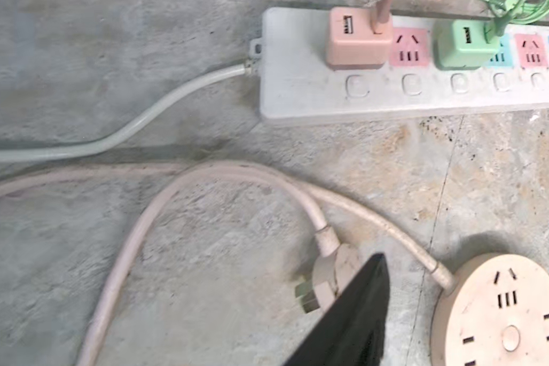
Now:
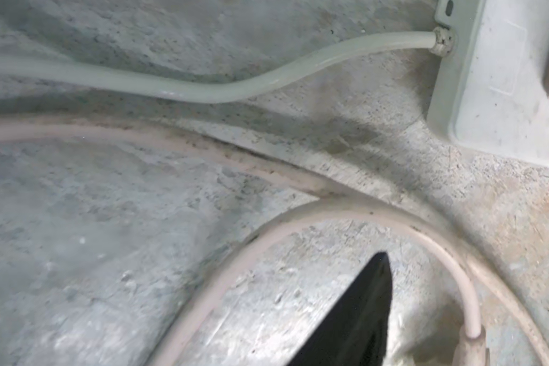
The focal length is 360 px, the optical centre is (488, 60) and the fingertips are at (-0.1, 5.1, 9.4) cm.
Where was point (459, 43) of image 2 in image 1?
[260, 62]
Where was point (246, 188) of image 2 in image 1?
[141, 196]
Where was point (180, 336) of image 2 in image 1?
[110, 287]
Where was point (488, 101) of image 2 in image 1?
[285, 85]
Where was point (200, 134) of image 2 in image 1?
[95, 164]
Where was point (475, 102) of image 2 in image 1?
[274, 89]
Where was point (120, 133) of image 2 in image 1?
[44, 176]
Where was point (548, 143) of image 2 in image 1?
[343, 98]
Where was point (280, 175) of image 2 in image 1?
[150, 168]
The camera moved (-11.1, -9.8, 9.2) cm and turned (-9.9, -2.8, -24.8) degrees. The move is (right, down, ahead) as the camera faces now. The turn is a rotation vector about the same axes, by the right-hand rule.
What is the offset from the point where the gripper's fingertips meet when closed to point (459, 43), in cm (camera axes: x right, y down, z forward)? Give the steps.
In image 1: (260, 62)
Lens distortion: small
With the camera's turn undone = (260, 62) rotated by (9.9, 2.8, 24.8) degrees = (309, -92)
Disparity in x = 309 - 459 = -150 px
Pixels from centre = 309 - 488 = -179 px
Depth = (focal length × move right - pixels from centre × move ahead) / disparity = (360 × (-11.1) - (-179) × 9.2) / (-150) = (-3996 - (-1646.8)) / (-150) = -2349.2 / (-150) = 15.7 cm
Right of the camera = (x - centre x) × depth / focal length = (459 - 488) × 15.7 / 360 = -1.3 cm
Down from the camera = (y - centre y) × depth / focal length = (43 - 60) × 15.7 / 360 = -0.7 cm
Offset = (right, down, depth) - fingertips = (-1.3, -0.7, 15.7) - (-0.1, 5.1, 9.4) = (-1.2, -5.8, 6.3) cm
Would the fingertips close on that exact spot? no
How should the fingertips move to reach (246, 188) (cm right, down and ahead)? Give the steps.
In image 1: (141, 196)
Lens distortion: small
With the camera's turn undone = (141, 196) rotated by (9.9, 2.8, 24.8) degrees = (167, -16)
Disparity in y = -16 - 188 = -204 px
Pixels from centre = -16 - 60 = -76 px
Depth = (focal length × move down - pixels from centre × move ahead) / disparity = (360 × (-9.8) - (-76) × 9.2) / (-204) = (-3528 - (-699.2)) / (-204) = -2828.8 / (-204) = 13.9 cm
Right of the camera ≈ -9.3 cm
Down from the camera ≈ 4.6 cm
Offset = (right, down, depth) - fingertips = (-9.3, 4.6, 13.9) - (-0.1, 5.1, 9.4) = (-9.2, -0.5, 4.5) cm
Would the fingertips close on that exact spot? no
